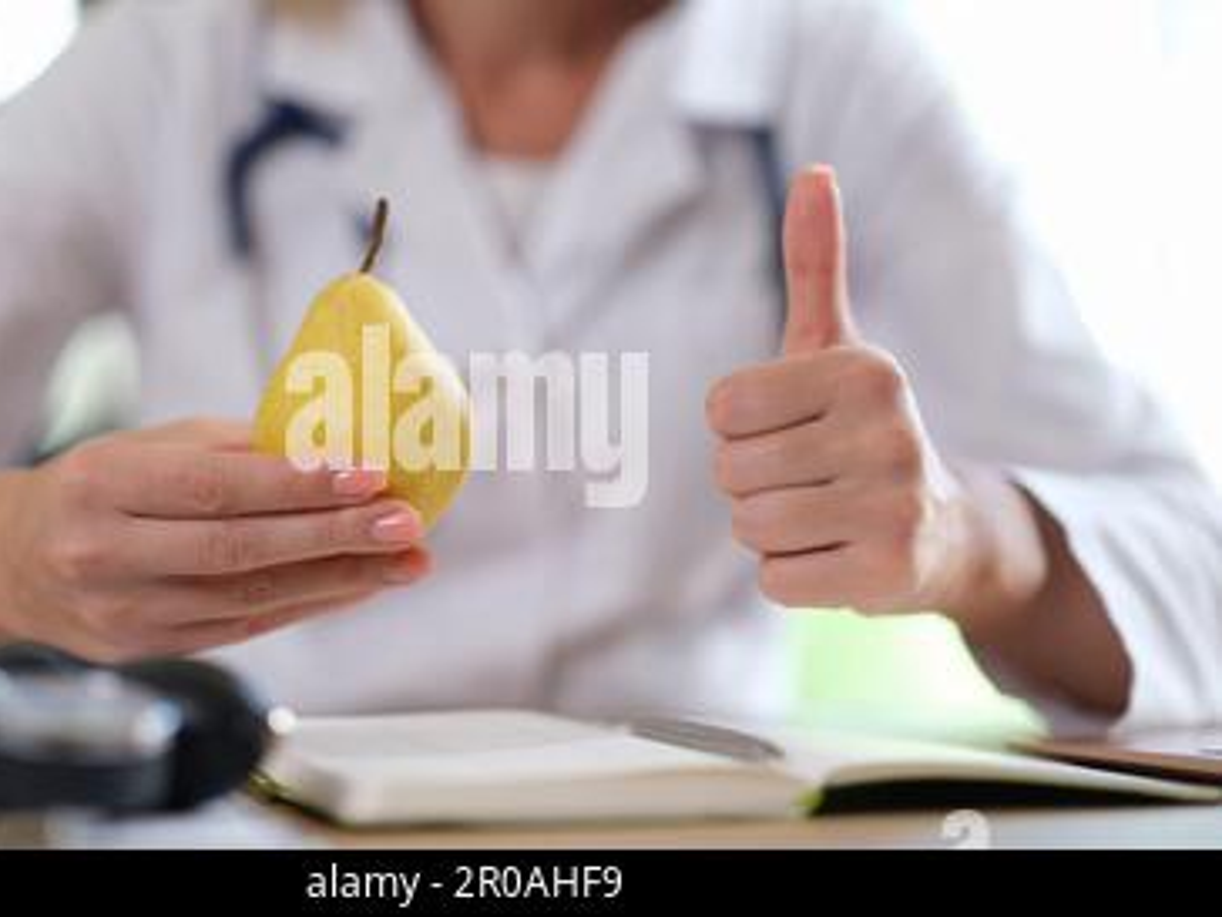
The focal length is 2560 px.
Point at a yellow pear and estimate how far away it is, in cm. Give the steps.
Location: (370, 391)
Edge pixels: (317, 297), (438, 518)
Size in pixels = √((438 - 317)² + (518 - 297)²) = 252 px
Real size ≈ 8.0 cm
Distance from the camera = focal length · real size / size in pixels = 2560 · 8.0 / 252 = 81.3 cm
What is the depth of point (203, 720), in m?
0.71
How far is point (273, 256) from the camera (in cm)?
118.5
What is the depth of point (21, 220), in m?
1.19
